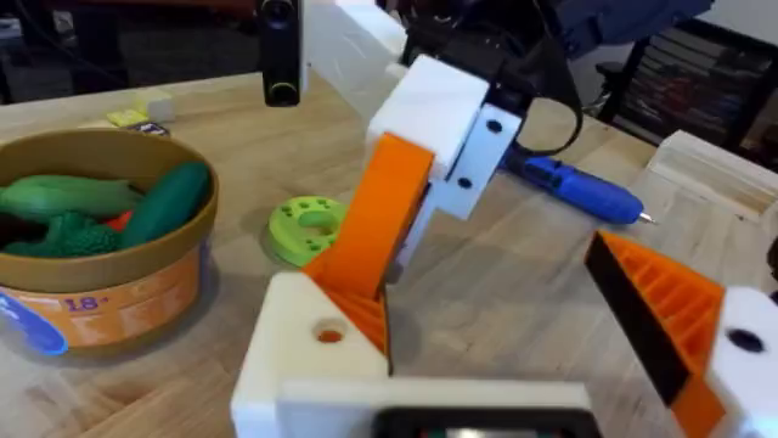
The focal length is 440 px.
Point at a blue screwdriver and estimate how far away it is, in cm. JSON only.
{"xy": [585, 190], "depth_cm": 57.3}
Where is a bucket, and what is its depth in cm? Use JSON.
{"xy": [90, 305], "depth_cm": 25.5}
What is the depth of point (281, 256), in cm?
40.3
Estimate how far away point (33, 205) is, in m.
0.282
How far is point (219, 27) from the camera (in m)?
3.297
